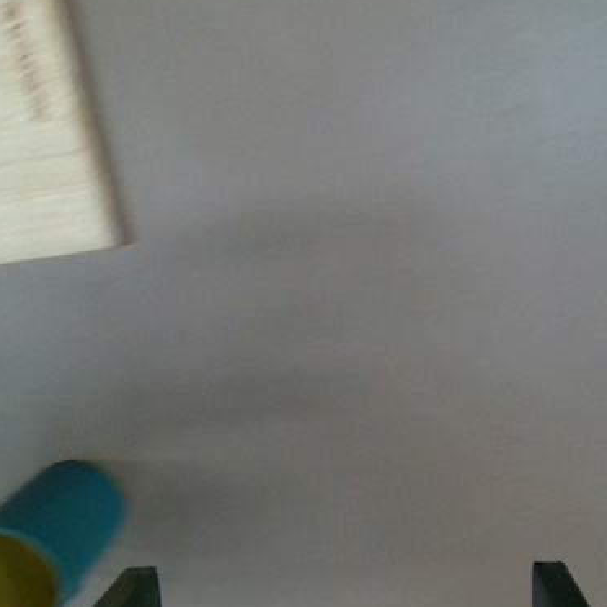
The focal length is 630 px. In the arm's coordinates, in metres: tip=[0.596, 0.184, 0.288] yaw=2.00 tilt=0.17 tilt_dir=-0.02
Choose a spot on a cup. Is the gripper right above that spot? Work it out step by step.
Cup: pixel (13, 570)
Where the gripper would land: (399, 322)
Offset right in the image ≈ -0.272 m
Offset up in the image ≈ -0.169 m
Image right, in the arm's axes = (cos(yaw), sin(yaw)) = (cos(2.00), sin(2.00)) = (-0.416, 0.909)
Image up, in the arm's axes = (-sin(yaw), cos(yaw)) = (-0.909, -0.416)
Move = offset right · image right + offset up · image up = -0.272 · (-0.416, 0.909) + (-0.169) · (-0.909, -0.416) = (0.267, -0.177) m
New position = tip + move = (0.596, 0.184) + (0.267, -0.177) = (0.863, 0.007) m
Length of the move = √(0.267² + (-0.177)²) = 0.320 m
Lined up (within 0.02 m)? 0.320 ≥ 0.02, so no
